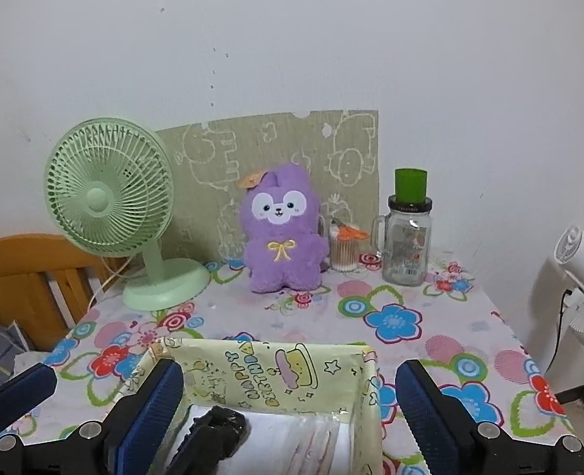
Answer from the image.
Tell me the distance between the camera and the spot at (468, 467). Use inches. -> Depth: 2.2 inches.
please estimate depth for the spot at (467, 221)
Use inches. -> The camera is 23.8 inches from the spot at (467, 221).
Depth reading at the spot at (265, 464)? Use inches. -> Estimated at 8.8 inches.
